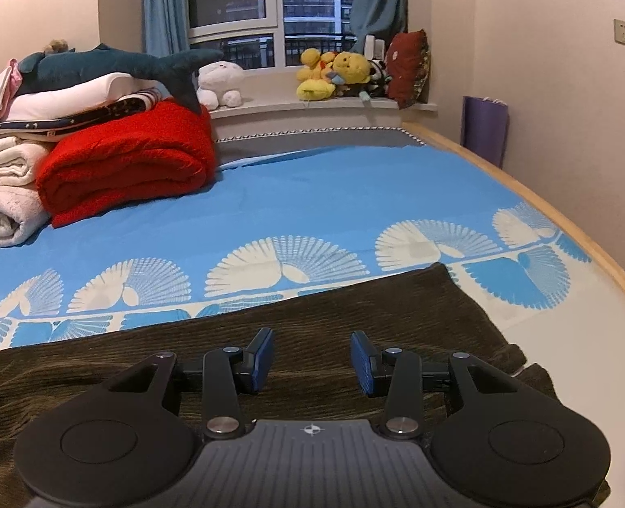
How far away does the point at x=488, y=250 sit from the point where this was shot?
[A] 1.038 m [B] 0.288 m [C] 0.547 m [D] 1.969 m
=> C
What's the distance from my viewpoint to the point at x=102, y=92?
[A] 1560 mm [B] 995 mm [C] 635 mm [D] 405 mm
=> C
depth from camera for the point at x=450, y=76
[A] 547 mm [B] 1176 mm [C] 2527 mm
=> B
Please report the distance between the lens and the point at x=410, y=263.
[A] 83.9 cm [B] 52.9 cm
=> B
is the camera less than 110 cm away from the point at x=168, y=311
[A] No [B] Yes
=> B
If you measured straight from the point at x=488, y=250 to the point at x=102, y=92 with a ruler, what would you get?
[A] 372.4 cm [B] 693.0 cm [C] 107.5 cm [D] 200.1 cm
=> C
